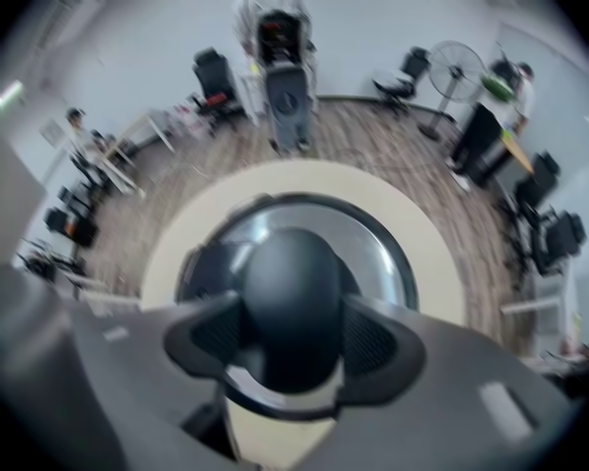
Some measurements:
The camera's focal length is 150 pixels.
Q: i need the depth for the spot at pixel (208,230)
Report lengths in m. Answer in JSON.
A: {"result_m": 0.43}
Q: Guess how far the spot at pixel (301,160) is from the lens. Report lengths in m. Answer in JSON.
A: {"result_m": 0.51}
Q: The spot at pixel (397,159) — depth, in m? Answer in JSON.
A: {"result_m": 1.38}
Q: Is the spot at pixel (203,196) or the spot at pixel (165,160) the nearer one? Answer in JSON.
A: {"result": "spot at pixel (203,196)"}
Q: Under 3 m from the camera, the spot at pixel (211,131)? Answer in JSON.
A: {"result": true}
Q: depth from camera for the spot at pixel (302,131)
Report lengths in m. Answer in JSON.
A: {"result_m": 1.40}
